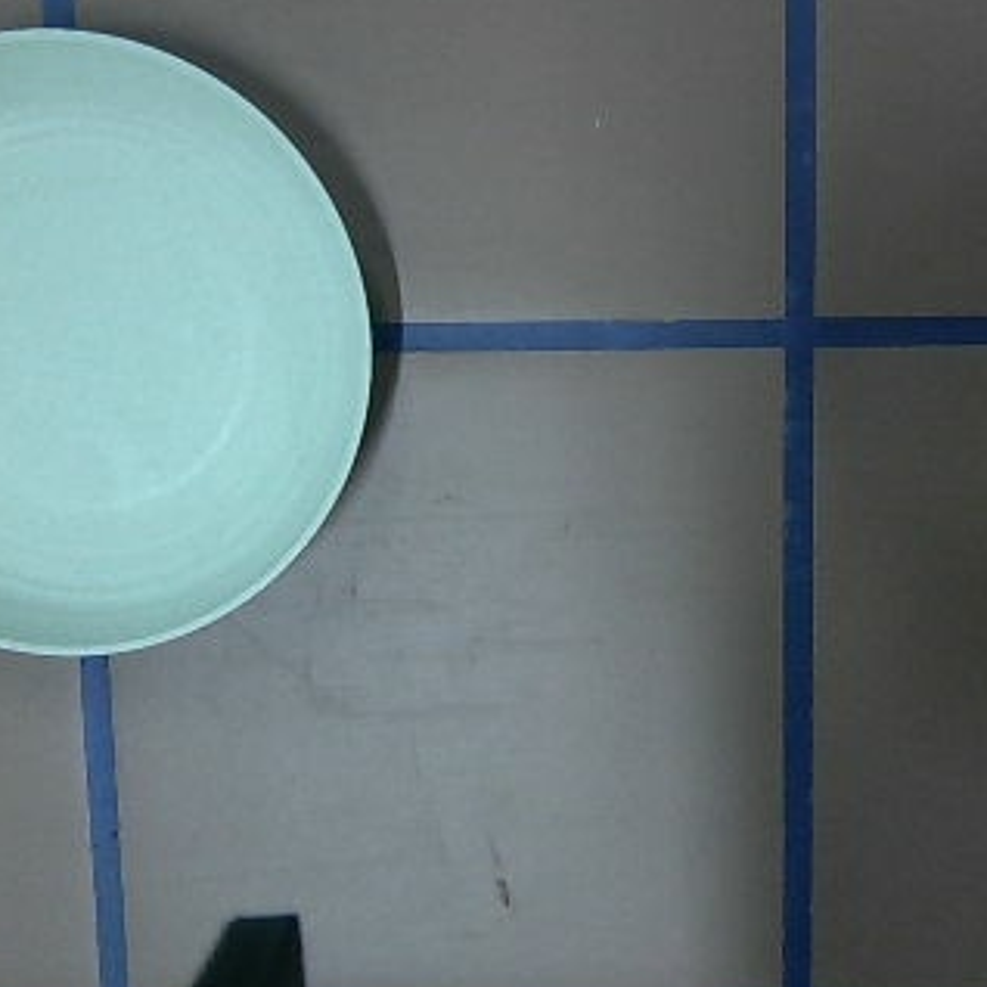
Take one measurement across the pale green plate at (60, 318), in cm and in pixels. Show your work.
Physical size ≈ 20.0 cm
Edge pixels: (60, 32), (60, 653)
Apparent size = 653 - 32 = 621 px
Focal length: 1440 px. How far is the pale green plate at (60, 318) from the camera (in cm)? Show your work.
Distance = focal length · physical size / apparent size = 1440 · 20.0 / 621 = 46.4 cm
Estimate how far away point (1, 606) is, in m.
0.480
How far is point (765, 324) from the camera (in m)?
0.483
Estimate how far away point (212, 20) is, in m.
0.473
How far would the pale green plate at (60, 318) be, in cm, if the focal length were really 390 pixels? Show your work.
Distance = focal length · physical size / apparent size = 390 · 20.0 / 621 = 12.6 cm
